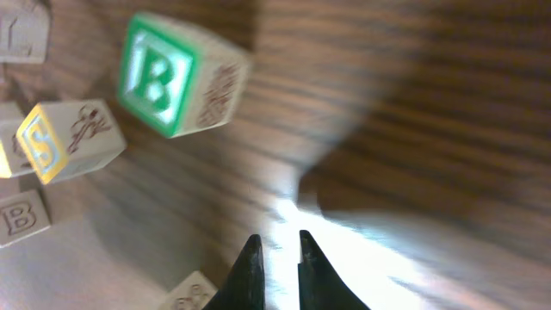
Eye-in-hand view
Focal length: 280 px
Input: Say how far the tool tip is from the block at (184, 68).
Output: approx. 2.6 inches
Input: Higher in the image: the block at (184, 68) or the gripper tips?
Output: the block at (184, 68)
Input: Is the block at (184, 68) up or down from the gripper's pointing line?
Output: up
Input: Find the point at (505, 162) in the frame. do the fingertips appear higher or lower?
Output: lower
